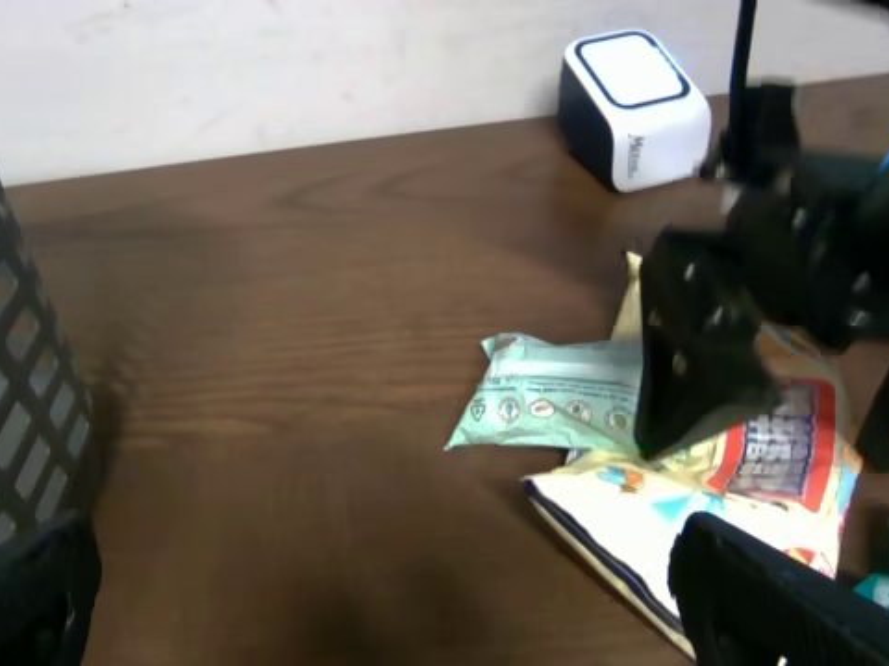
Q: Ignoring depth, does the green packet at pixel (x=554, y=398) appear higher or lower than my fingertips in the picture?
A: higher
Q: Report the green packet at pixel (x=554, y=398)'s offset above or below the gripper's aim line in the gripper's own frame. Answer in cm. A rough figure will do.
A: 8 centimeters down
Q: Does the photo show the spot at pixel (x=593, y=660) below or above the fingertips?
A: below
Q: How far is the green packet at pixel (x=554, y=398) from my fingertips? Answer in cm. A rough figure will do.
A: 21 centimeters
